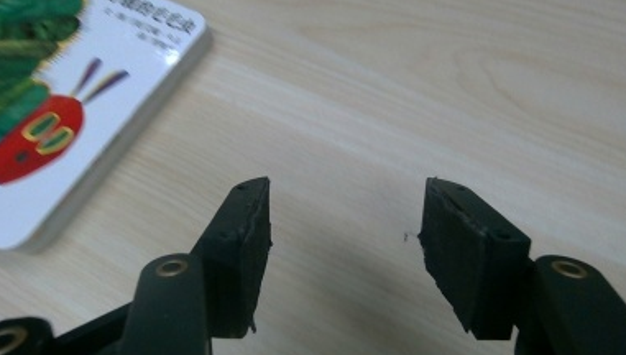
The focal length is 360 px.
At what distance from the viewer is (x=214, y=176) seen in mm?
147

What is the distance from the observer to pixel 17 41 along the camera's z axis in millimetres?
166

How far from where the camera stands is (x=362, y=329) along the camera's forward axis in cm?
11.9

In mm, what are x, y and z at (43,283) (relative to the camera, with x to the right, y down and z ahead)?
(-101, 40, 133)

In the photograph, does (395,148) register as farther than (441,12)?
No

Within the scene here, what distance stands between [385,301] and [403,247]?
2.0 centimetres

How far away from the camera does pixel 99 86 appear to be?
15.4 cm

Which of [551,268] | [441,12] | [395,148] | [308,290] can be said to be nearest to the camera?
[551,268]

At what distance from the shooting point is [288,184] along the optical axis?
0.471 ft

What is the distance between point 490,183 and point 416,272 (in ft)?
0.15

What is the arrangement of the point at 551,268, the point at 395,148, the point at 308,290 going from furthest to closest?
the point at 395,148
the point at 308,290
the point at 551,268

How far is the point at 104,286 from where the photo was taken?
131 mm

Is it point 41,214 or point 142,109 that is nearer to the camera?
point 41,214

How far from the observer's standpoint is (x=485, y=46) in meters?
0.17

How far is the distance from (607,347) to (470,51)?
148mm

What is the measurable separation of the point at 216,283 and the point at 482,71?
149mm

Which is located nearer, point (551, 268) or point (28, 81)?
point (551, 268)

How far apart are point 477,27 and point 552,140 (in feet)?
0.22

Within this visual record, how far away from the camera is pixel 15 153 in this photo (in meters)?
0.14

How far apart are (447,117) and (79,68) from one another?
0.16 m

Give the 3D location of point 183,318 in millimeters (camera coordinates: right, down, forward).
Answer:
(-20, 21, 54)

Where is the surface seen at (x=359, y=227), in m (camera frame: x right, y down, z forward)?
(0.017, 0.019, 0.134)

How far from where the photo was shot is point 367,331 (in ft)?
0.39
